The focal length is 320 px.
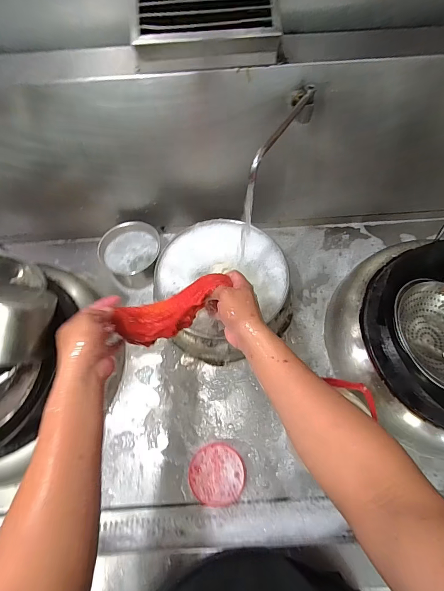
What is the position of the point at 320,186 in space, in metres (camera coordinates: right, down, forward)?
(0.273, -0.304, 0.896)

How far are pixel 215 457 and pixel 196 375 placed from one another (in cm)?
20.4

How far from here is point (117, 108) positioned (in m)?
0.79

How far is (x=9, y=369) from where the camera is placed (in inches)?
26.46

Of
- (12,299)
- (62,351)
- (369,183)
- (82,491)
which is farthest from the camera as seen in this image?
(369,183)

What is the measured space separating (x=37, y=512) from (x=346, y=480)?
33.1 cm

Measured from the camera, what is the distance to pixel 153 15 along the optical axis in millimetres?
556

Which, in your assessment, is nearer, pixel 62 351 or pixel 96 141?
pixel 62 351

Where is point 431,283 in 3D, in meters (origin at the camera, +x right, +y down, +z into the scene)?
(0.474, -0.028, 0.730)

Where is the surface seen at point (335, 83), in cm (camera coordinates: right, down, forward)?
(23.4, -43.7, 66.2)

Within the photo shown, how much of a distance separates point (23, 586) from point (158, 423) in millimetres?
512

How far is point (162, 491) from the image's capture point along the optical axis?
0.74 m

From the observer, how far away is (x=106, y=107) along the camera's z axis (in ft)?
2.58

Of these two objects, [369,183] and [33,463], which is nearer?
[33,463]

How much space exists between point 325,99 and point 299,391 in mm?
618

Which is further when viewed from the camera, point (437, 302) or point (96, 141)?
point (96, 141)

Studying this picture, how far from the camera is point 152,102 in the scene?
79.5cm

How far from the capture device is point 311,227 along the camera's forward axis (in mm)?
1047

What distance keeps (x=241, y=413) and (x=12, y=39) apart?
1016 mm

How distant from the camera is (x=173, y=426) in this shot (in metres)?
0.79

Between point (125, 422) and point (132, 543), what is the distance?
247 millimetres

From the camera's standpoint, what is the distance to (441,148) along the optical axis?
89.6cm

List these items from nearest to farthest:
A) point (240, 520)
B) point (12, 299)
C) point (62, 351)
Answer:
point (62, 351)
point (12, 299)
point (240, 520)
